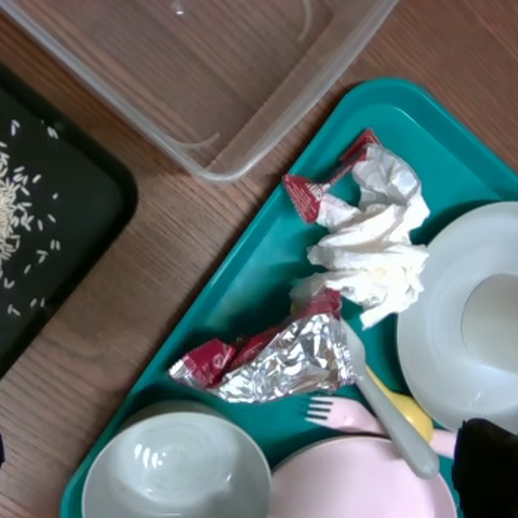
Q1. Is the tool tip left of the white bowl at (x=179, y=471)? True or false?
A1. False

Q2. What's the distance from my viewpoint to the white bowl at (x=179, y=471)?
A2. Around 13.8 inches

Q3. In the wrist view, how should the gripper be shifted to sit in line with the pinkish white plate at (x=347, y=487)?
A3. Right 3.7 inches and down 9.8 inches

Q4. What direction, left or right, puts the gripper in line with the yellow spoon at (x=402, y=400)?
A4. Right

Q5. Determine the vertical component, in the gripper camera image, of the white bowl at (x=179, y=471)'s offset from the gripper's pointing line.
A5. Down 8.5 inches

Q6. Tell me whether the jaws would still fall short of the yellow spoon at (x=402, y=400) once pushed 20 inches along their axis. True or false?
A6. False

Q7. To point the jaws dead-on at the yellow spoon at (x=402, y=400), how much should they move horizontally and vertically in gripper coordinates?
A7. Right 5.2 inches and down 7.0 inches

